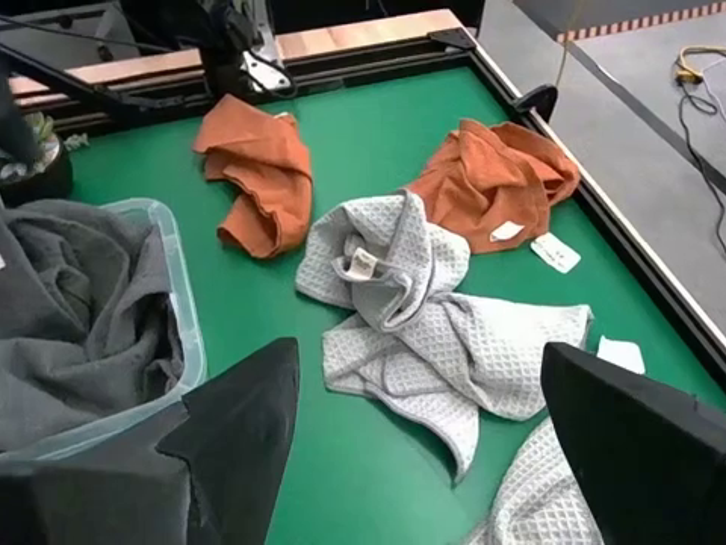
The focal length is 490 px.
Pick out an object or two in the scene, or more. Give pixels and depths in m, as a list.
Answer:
- light grey towels [403,303]: 0.441 m

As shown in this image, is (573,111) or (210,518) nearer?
(210,518)

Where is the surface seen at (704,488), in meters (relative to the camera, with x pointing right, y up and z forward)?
(0.043, -0.027, 0.060)

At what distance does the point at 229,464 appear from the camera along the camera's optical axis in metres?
0.069

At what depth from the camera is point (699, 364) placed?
18.26 inches

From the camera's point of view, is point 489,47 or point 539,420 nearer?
point 539,420

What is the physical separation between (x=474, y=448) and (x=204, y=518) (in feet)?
1.250

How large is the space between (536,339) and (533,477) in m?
0.114

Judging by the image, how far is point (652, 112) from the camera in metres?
2.138

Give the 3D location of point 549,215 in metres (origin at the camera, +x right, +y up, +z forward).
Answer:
(0.213, 0.065, 0.554)

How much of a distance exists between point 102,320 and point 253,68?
501 millimetres

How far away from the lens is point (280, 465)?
9.2 centimetres

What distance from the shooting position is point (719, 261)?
1639 millimetres

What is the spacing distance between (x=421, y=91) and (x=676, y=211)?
1.492m

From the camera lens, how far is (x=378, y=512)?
39.2 cm

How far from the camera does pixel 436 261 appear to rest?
0.498 metres

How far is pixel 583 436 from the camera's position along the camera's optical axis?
0.088m
